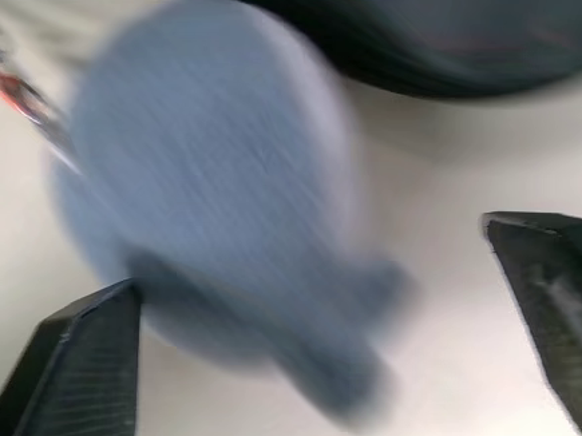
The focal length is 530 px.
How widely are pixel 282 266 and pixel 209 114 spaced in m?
0.032

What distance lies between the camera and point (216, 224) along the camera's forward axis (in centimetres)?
9.6

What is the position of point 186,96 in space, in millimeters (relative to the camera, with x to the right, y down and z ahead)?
(-20, -23, 100)

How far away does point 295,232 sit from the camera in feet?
0.305

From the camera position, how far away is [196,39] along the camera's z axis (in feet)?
0.333

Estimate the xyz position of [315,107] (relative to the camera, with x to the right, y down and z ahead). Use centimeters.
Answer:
(0.4, -2.0, 9.8)

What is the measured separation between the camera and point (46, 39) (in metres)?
0.141

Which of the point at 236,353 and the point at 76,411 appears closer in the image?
the point at 76,411

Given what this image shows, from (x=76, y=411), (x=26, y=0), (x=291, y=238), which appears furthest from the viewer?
(x=26, y=0)

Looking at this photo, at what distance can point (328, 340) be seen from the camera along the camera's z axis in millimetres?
91

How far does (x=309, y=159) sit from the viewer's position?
9.5 centimetres

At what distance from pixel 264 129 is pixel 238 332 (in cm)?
3.8

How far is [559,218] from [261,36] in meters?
0.061

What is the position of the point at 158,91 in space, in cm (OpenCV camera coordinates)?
(-2.6, -2.4, 10.1)

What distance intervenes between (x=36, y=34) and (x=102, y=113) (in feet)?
0.188

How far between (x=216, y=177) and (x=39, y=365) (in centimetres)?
4.5

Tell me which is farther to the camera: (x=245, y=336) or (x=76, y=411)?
(x=245, y=336)

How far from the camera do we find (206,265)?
0.317 ft

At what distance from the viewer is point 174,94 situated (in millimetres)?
100

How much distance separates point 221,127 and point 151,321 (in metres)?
0.041

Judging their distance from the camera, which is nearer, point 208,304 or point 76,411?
point 76,411

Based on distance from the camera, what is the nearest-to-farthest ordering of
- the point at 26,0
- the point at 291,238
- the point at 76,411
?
the point at 76,411
the point at 291,238
the point at 26,0

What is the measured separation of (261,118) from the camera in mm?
98
